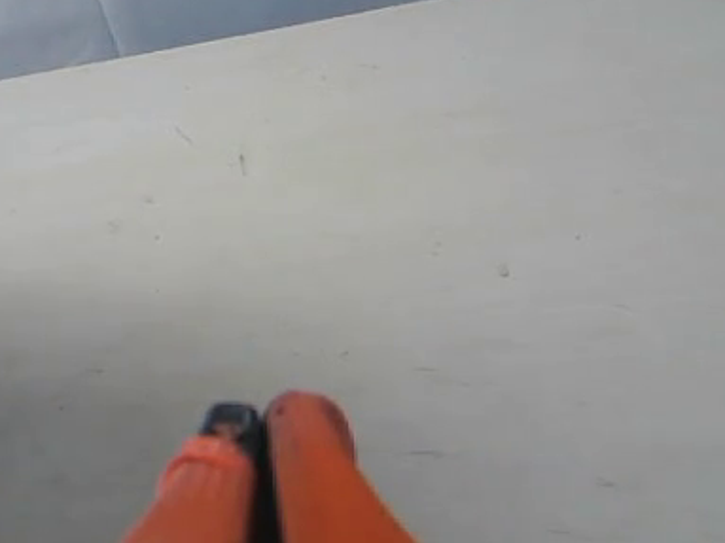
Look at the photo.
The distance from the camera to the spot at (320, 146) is 534 millimetres.
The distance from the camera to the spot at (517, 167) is 482 millimetres.
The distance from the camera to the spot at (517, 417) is 358 millimetres.
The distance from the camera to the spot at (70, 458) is 378 millimetres.
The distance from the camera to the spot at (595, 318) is 391 millimetres.
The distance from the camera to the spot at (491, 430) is 355 millimetres.
